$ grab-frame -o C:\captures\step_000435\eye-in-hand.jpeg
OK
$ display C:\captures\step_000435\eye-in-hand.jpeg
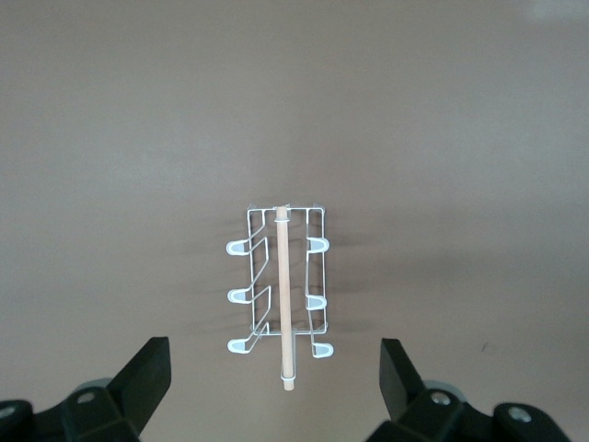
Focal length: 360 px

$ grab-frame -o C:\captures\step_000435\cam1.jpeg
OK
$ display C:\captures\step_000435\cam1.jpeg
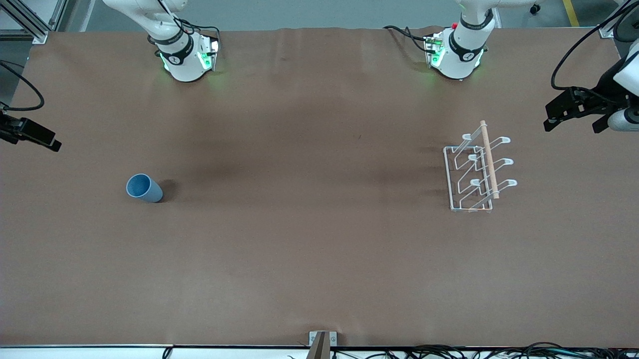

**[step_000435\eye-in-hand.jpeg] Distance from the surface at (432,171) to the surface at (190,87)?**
Approximately 0.444 m

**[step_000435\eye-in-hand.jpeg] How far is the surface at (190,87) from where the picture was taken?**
Approximately 0.609 m

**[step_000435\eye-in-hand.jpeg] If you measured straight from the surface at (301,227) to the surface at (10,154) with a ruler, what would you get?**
Approximately 0.526 m

